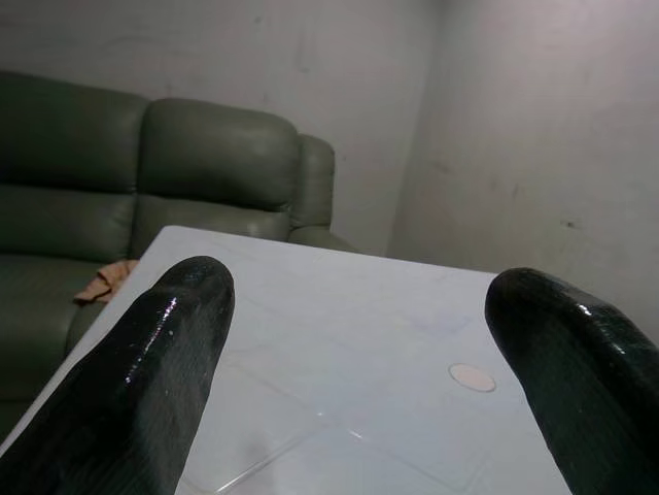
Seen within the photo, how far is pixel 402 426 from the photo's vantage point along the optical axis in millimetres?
357

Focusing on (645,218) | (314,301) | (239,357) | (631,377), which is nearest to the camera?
(631,377)

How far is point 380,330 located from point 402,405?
14.6 centimetres

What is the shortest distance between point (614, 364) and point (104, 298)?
1096 mm

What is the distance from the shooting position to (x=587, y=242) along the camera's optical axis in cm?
91.4

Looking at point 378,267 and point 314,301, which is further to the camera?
point 378,267

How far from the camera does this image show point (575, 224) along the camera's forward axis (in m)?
0.948

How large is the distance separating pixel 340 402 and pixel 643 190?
2.610ft

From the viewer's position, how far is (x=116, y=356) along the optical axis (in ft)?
0.203

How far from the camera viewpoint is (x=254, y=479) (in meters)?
0.275

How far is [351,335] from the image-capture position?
498 millimetres

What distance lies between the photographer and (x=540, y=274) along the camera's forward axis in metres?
0.091

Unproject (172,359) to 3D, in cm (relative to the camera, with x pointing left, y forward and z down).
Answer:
(2.6, 6.7, 1.8)

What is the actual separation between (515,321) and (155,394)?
0.072 m

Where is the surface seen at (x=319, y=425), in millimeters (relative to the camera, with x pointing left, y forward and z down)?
(12, 337, 145)

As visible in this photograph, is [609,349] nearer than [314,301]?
Yes

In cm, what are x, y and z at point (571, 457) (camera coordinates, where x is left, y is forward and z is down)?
(-4.2, 7.3, 3.7)

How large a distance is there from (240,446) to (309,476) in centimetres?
5.4

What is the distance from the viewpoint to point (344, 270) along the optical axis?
78.8 cm

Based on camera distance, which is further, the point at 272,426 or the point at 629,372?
the point at 272,426

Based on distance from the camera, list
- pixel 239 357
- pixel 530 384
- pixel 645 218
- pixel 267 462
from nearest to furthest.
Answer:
pixel 530 384
pixel 267 462
pixel 239 357
pixel 645 218

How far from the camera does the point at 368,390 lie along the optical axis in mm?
398

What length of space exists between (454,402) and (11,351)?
91.8 cm
